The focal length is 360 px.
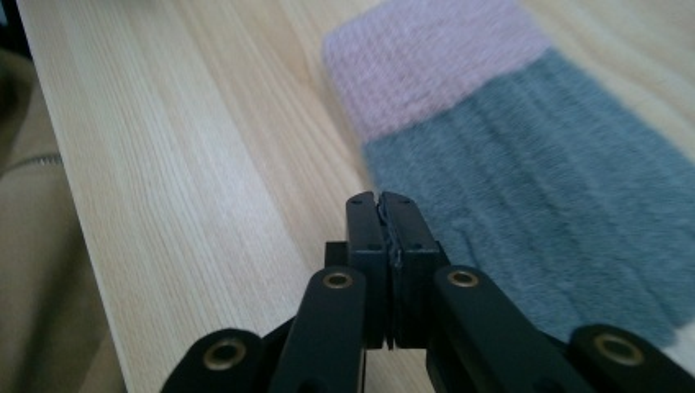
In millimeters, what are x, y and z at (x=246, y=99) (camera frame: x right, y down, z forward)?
(-47, -45, 166)

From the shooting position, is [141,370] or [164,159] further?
[164,159]

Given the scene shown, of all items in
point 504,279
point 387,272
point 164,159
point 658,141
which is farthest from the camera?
point 164,159

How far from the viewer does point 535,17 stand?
15.7 cm

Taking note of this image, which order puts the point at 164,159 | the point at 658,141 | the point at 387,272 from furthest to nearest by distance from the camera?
the point at 164,159 > the point at 658,141 > the point at 387,272

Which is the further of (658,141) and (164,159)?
(164,159)

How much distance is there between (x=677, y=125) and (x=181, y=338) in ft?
0.674

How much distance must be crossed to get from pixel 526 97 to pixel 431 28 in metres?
0.053

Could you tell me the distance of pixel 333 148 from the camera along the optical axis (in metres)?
0.151

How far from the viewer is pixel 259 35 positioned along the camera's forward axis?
0.176m

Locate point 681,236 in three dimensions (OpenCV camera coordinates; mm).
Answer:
(111, 13, 118)

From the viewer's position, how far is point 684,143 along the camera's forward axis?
0.429ft

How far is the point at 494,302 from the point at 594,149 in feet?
0.337

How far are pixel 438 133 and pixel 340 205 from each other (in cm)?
5.0

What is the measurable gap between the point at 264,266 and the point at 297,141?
0.178ft

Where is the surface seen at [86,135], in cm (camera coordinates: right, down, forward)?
(-12.8, -3.0, 17.3)

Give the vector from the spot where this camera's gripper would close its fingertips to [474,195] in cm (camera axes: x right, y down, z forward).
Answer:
(3.9, -0.7, 2.2)

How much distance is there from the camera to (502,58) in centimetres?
15.1

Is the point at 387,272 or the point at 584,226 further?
the point at 584,226

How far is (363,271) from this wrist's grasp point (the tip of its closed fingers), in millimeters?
38

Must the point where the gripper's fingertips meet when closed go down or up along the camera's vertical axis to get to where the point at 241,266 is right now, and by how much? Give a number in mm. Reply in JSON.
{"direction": "down", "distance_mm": 21}

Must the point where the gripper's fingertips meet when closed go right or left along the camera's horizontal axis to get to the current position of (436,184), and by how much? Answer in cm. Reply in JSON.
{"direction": "right", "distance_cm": 2.5}

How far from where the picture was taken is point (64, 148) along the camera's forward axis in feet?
0.566

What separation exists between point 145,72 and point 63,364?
148 mm

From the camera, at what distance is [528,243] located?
4.66 inches

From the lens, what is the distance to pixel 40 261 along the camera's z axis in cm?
17.2

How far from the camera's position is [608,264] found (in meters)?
0.119
